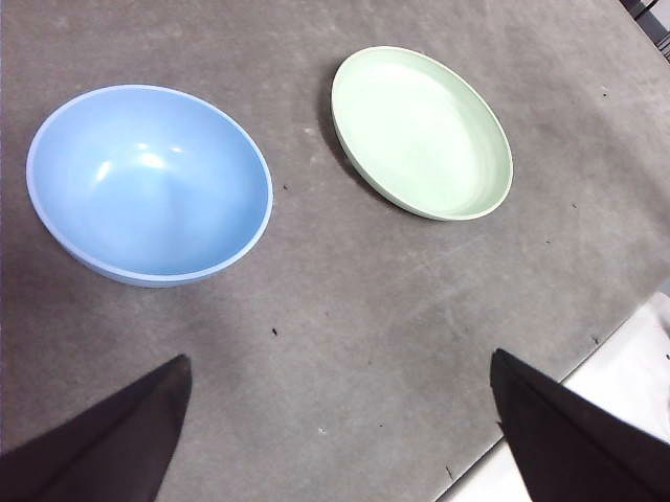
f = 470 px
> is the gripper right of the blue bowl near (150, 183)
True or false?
True.
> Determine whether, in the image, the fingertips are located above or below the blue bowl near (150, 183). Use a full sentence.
The fingertips appear below the blue bowl near (150, 183) in the image.
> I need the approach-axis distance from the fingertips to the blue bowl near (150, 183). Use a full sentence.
Measured along the approach axis, the fingertips are short of the blue bowl near (150, 183) by 21.8 cm.
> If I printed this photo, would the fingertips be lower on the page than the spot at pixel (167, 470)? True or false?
False.
